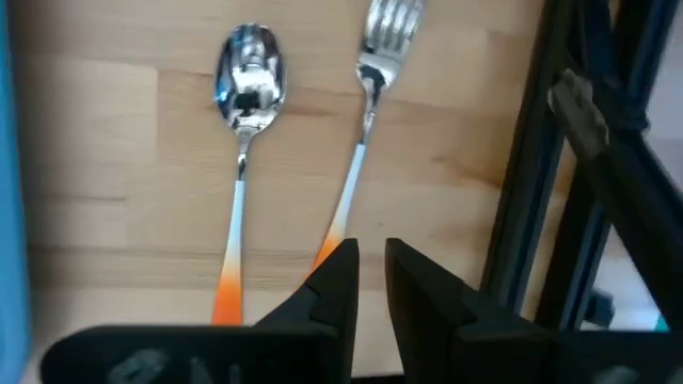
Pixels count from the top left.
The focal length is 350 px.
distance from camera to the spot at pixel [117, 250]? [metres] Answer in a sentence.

The spot at pixel [117, 250] is at a depth of 0.177 m.

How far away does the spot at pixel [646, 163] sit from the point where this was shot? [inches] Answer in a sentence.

The distance between the lens and the spot at pixel [646, 163] is 5.7 in.

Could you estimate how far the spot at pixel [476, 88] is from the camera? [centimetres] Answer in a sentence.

The spot at pixel [476, 88] is at a depth of 20.4 cm.

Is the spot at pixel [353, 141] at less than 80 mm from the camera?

no

